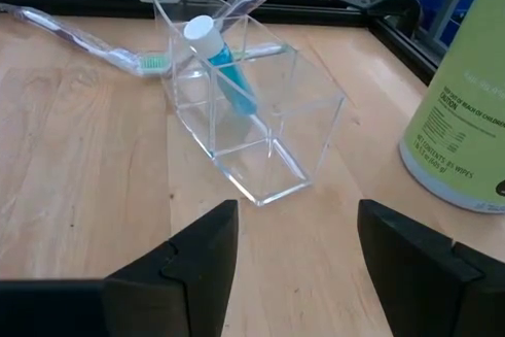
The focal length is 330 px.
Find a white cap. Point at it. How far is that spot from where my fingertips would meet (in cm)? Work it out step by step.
Where the fingertips would meet: at (297, 211), depth ≈ 10.9 cm
White cap: at (204, 36), depth ≈ 23.3 cm
Ahead = object depth - fingertip depth = 23.3 - 10.9 = 12.4 cm
Right of the fingertips ≈ -5.4 cm
Down from the fingertips ≈ -10.2 cm
Total distance = √(ahead² + right² + down²) = √(12.4² + (-5.4)² + (-10.2)²) = 16.9 cm
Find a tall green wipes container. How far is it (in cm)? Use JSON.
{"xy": [501, 126], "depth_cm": 20.4}
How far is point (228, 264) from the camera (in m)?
0.09
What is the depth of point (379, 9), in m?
0.49
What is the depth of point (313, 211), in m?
0.23
